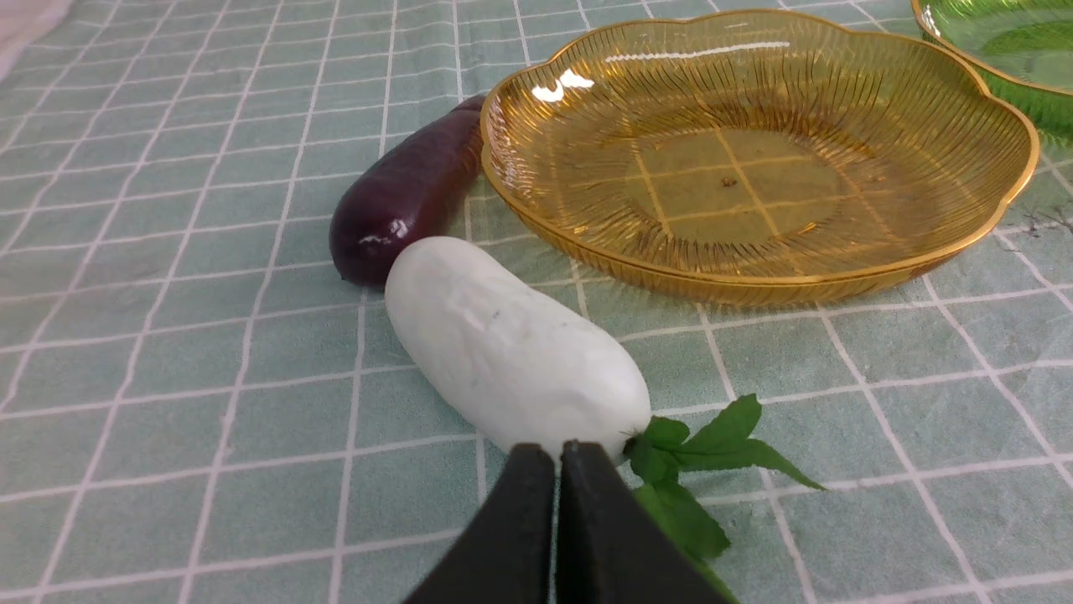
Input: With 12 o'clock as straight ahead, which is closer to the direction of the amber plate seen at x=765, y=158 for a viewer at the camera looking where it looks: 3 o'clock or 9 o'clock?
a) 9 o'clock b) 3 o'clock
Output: b) 3 o'clock
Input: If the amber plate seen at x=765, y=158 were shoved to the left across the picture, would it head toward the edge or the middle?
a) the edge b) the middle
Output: b) the middle
